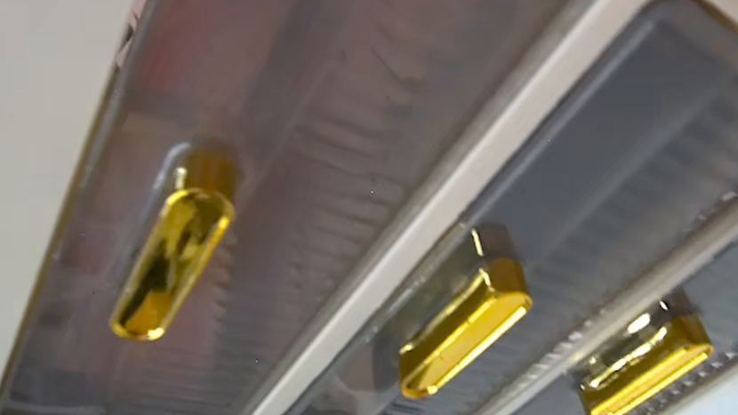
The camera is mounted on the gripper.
The gold handle appears at a camera distance of 12.0 cm.
The estimated width of the gold handle is 1.4 cm.
